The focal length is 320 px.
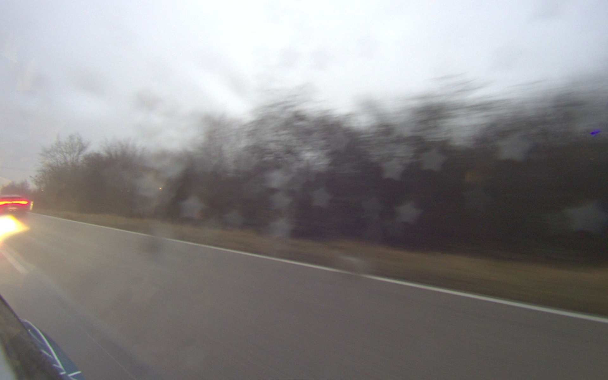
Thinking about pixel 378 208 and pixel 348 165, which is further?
pixel 348 165

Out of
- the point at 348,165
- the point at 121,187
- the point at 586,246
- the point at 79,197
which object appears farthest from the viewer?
the point at 79,197

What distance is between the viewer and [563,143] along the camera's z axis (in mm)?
7730

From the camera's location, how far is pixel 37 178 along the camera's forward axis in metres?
55.1

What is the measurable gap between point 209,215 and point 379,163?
9.58 metres

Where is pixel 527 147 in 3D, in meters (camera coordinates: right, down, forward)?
(5.89, -1.04, 8.17)

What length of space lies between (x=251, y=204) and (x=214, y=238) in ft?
13.4

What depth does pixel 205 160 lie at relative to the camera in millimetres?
19414

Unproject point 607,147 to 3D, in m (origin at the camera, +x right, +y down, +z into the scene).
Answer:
(6.63, -0.87, 6.80)

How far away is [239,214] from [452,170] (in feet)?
31.0

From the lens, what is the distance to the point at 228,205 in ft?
51.3

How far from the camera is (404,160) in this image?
9914 mm

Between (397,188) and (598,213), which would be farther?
(397,188)

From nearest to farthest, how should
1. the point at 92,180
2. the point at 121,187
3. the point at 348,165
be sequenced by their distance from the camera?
the point at 348,165 < the point at 121,187 < the point at 92,180

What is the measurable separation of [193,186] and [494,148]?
18173 mm

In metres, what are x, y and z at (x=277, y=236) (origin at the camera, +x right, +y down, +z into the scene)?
(-0.89, 1.88, 12.82)

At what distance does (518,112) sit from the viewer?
8413 mm

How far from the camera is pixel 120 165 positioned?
2962 centimetres

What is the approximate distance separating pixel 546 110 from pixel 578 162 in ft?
4.50

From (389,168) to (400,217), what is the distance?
1.59m

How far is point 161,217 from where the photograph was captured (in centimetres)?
2052

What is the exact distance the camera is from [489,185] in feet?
29.4

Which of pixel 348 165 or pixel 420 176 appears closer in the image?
pixel 420 176
